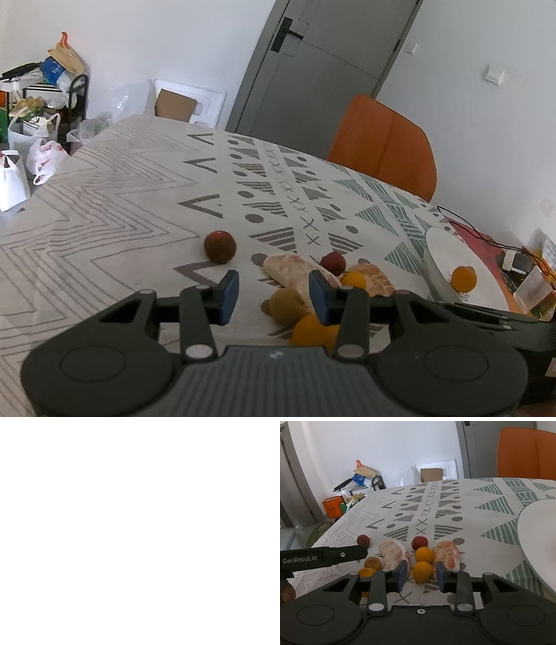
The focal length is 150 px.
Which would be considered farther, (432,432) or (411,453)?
(411,453)

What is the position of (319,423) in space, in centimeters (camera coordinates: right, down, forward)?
(-144.6, -157.6, 139.5)

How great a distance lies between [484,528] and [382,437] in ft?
5.663

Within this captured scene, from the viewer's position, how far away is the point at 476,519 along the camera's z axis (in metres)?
0.247

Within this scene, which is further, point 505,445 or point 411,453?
point 411,453

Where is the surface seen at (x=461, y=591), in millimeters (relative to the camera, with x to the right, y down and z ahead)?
(22, 30, 71)

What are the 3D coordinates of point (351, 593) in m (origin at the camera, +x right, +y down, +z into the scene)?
(-0.034, 0.031, 0.068)

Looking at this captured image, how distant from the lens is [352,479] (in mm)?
1681

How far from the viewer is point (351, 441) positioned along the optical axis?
61.05 inches

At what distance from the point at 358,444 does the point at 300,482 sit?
1371 mm

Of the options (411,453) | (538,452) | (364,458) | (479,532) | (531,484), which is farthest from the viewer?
(364,458)

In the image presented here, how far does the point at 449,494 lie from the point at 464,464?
51.91 inches

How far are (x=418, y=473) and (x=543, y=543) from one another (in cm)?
160.2

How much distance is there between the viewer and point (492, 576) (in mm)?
81

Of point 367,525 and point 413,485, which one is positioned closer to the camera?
point 367,525

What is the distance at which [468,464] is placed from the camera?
1419mm

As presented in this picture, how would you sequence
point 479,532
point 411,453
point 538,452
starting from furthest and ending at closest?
point 411,453 > point 538,452 > point 479,532

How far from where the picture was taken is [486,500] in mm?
290

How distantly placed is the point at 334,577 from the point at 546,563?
0.316 m

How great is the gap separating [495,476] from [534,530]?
151.8 centimetres

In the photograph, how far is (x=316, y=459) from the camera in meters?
1.822

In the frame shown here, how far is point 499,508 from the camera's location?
0.257 m

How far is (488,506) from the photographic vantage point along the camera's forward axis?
0.896 ft
